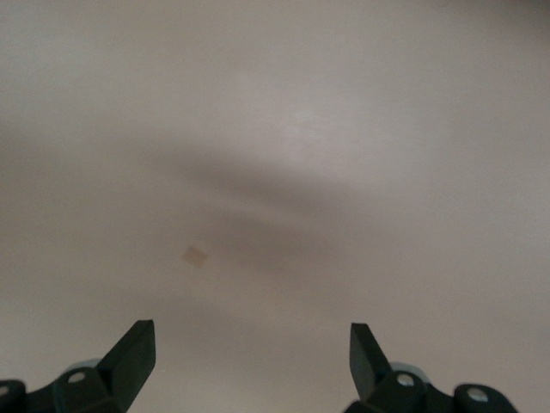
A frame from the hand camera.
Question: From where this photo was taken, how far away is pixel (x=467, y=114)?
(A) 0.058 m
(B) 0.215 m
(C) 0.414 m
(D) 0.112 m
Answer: (C) 0.414 m

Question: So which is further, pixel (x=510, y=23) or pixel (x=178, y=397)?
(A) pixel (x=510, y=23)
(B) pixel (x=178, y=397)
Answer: (B) pixel (x=178, y=397)

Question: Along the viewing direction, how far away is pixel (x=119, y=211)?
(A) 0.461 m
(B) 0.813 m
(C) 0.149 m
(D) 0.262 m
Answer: (A) 0.461 m

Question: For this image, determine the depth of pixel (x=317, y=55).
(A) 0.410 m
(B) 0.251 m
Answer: (A) 0.410 m

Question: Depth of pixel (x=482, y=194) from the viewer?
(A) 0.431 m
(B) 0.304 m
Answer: (A) 0.431 m

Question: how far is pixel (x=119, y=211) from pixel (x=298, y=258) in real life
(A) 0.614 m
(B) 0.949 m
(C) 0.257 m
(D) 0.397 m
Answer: (C) 0.257 m

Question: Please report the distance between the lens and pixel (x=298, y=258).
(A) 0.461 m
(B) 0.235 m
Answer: (A) 0.461 m

